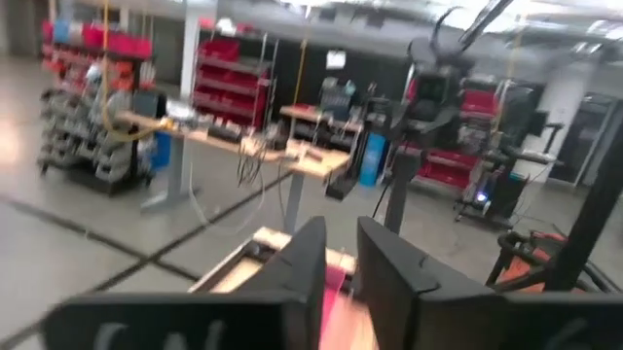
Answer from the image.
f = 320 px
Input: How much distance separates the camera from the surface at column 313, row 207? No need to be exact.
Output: 3.5 m
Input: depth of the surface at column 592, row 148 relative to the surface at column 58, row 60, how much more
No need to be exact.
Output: 1.6 m
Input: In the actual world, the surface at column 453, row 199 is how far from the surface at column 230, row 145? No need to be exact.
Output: 3.7 m
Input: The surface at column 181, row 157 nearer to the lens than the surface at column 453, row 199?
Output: yes
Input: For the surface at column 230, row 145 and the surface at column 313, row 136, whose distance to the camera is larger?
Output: the surface at column 313, row 136
